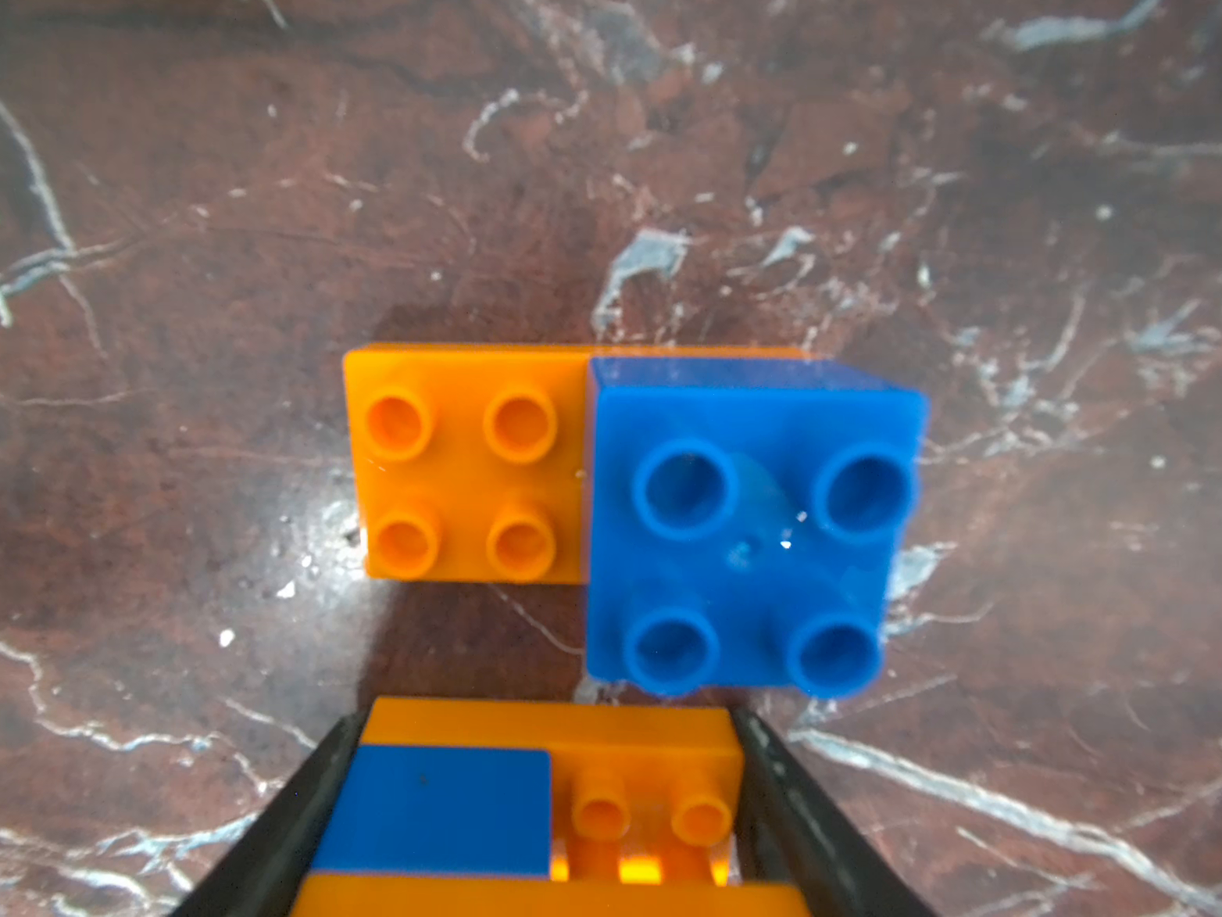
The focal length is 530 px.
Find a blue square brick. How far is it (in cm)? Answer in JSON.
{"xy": [752, 462], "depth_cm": 5.1}
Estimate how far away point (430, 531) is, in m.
0.071
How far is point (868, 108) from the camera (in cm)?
6.9
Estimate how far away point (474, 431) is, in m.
0.070
